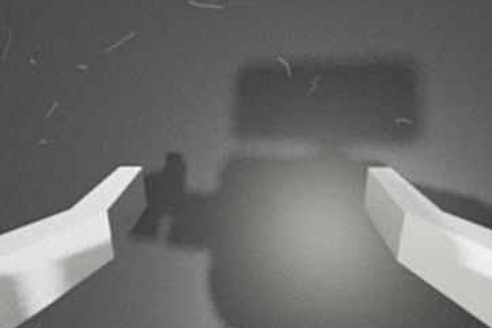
1. For the fingertips to meet the point at [216, 0], what sideways, vertical and forward/back shift is required?
left 2.1 cm / up 7.1 cm / forward 7.8 cm
2. In the picture from the camera on the wrist, what's the up/down difference between the point at [36, 110] and the gripper's direction line?
up 1.1 cm
3. is the point at [36, 110] more right than the gripper fingers
Write 1 for yes and 0 for no.
0
